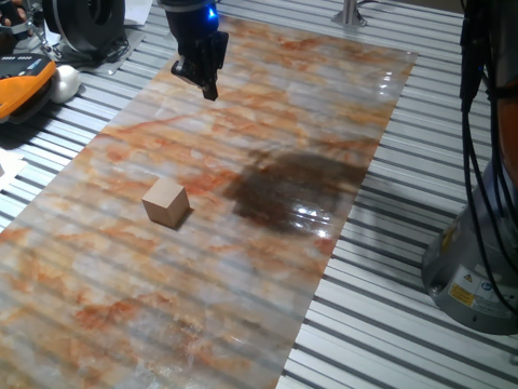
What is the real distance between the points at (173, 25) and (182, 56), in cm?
4.7
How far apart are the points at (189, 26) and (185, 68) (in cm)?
6.2
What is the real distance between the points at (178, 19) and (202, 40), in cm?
5.8
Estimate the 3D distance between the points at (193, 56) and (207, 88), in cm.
7.3
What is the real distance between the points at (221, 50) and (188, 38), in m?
0.093
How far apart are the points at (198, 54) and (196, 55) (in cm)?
0.3
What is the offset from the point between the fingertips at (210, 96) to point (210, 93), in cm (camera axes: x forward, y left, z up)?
-2.0, -0.2, 0.2
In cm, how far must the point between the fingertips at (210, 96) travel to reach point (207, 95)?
2.2
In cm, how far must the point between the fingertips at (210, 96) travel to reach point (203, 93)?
2.3
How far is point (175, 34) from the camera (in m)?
0.732
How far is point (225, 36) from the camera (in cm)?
80.4
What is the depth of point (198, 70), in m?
0.790
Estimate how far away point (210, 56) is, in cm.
78.8
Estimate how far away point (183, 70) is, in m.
0.741
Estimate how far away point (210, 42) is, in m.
0.769
